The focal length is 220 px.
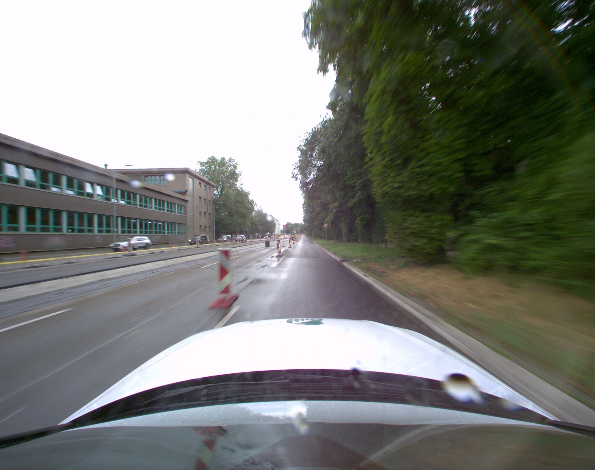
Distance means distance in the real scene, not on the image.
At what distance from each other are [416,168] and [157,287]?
824cm

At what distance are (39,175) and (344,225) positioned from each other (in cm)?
3293

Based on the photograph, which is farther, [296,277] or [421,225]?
[296,277]

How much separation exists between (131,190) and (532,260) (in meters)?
43.3

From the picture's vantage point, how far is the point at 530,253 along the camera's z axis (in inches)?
172

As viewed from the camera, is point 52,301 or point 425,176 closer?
point 52,301

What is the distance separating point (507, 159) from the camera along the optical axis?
7.01m

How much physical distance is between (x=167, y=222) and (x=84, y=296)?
4344 cm

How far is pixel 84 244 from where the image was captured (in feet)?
87.5

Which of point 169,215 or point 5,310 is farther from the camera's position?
point 169,215

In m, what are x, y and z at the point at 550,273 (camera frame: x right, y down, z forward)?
(4.70, 0.74, 4.21)

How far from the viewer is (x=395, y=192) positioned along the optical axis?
7305 millimetres

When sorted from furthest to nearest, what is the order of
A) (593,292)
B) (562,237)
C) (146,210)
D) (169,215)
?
1. (169,215)
2. (146,210)
3. (562,237)
4. (593,292)

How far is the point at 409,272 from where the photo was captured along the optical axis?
7.07 metres

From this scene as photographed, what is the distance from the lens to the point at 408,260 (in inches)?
334

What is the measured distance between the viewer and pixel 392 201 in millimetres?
7792

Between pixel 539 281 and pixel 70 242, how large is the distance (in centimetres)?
3701

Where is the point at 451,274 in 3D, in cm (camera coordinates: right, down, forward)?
(401, 109, 595)

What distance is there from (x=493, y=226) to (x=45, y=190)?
35.7m

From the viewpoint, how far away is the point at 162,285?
6584 millimetres

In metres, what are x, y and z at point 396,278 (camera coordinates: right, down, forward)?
(2.83, 1.33, 6.64)

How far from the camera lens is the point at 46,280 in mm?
7470

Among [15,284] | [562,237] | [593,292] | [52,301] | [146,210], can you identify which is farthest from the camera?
[146,210]
